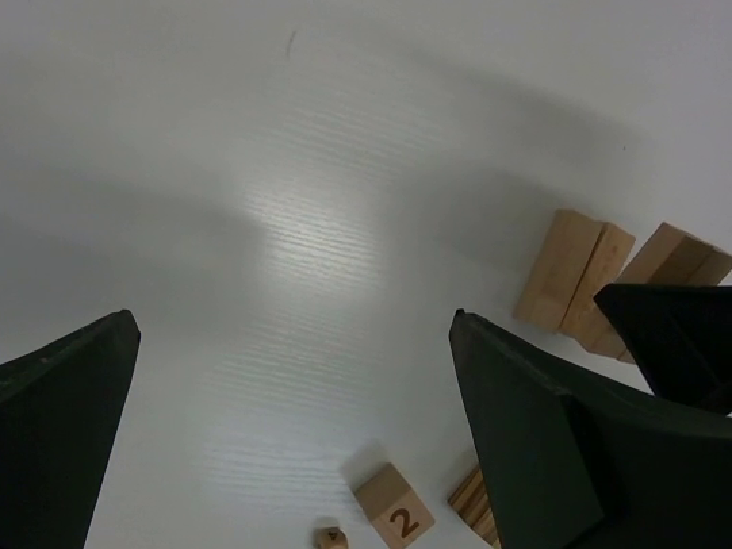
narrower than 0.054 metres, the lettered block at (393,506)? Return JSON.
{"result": true}

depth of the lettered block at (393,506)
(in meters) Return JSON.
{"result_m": 0.295}

